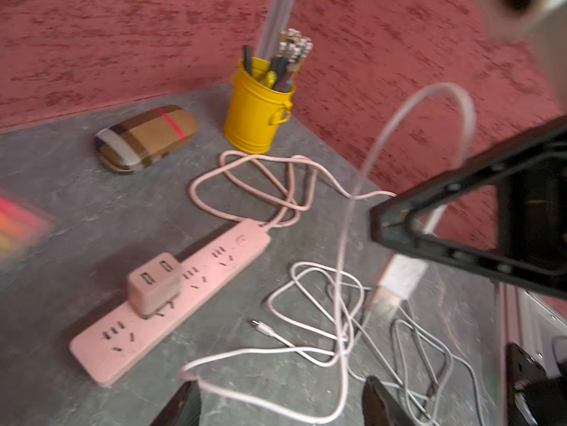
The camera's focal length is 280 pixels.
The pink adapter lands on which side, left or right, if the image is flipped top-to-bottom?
left
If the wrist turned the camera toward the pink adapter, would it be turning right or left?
left
